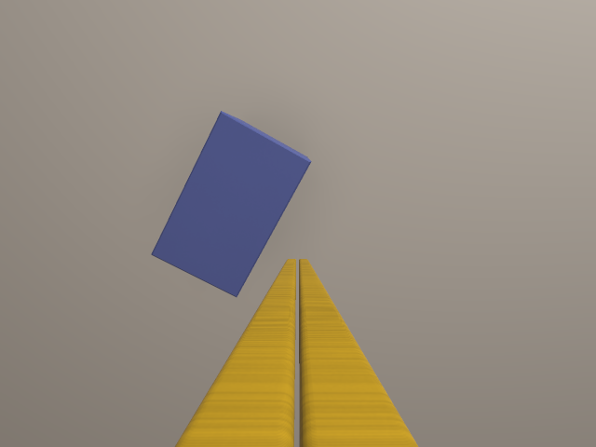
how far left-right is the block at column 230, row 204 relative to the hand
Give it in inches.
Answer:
Estimate: 1.1 in to the left.
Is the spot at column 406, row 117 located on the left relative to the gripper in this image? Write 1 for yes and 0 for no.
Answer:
0
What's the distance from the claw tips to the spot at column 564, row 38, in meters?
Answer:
Distance is 0.203 m.
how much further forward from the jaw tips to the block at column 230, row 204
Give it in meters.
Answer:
0.036 m from the fingertips.
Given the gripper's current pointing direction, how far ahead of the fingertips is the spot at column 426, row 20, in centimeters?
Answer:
Estimated 10.3 cm.
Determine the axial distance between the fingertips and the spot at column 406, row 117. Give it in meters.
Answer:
0.100 m along the approach axis.
